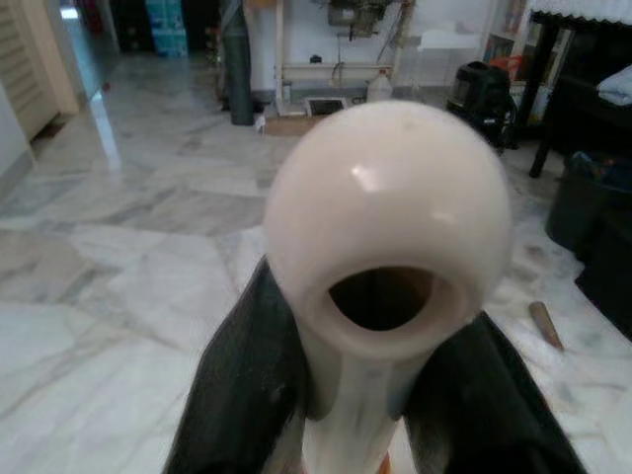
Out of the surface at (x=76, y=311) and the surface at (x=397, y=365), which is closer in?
the surface at (x=397, y=365)
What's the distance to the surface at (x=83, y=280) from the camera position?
47.4 in
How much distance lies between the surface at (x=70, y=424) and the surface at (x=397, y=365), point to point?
41.0 in
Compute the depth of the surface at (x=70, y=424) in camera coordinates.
33.8 in
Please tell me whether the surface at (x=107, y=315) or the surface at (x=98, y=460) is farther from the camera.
the surface at (x=107, y=315)
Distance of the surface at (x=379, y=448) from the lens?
3.9 in
